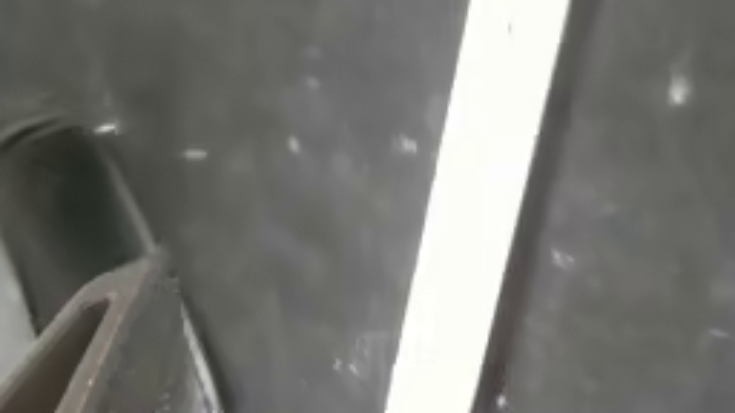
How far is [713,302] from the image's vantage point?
0.168m

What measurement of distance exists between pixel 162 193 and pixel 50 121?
0.026 meters

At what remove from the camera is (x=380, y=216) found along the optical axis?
18.9 cm

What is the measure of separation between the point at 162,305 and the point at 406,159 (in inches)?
2.84

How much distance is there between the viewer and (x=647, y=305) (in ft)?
0.566

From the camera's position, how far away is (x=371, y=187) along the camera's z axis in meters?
0.189

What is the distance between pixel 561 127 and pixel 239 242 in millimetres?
71

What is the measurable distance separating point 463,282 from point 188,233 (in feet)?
0.208

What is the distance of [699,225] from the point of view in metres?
0.168

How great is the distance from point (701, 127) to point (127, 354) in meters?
0.107

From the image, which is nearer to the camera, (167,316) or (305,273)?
(167,316)

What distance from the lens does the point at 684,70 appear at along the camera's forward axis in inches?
6.52

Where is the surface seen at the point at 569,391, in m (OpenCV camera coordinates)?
(0.040, 0.036, 0.180)

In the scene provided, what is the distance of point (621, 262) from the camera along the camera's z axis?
0.568 feet

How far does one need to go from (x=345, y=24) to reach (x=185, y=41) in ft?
0.114

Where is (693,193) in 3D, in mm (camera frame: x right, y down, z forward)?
(59, -2, 167)

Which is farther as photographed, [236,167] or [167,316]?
[236,167]

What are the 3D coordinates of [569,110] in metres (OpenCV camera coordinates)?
(0.037, -0.017, 0.173)

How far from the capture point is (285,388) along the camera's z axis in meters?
0.201

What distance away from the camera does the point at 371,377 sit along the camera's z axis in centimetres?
19.4
